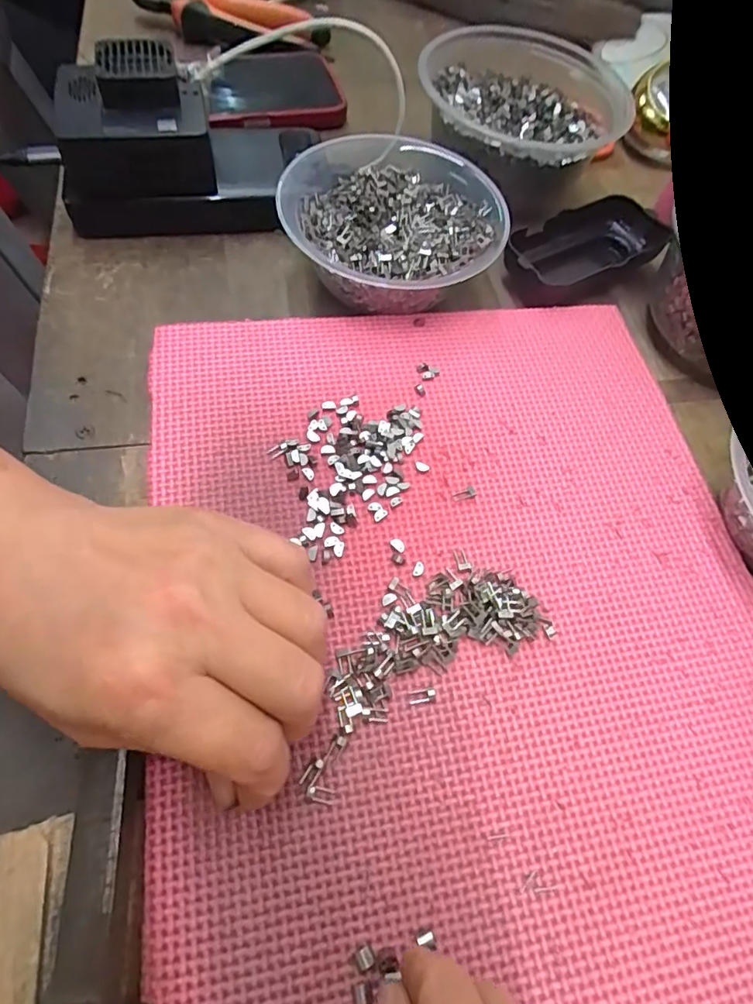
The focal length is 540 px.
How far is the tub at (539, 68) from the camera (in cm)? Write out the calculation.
Edge pixels: (417, 62), (632, 124)
True size ~ 15.3 cm
Apparent size = sqrt((632 - 417)**2 + (124 - 62)**2) = 224 px
Depth = focal length * true size / apparent size = 540 * 15.3 / 224 = 36.9 cm
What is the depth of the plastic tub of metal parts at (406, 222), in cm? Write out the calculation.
Edge pixels: (277, 217), (509, 217)
True size ~ 13.5 cm
Apparent size = 509 - 277 = 232 px
Depth = focal length * true size / apparent size = 540 * 13.5 / 232 = 31.4 cm
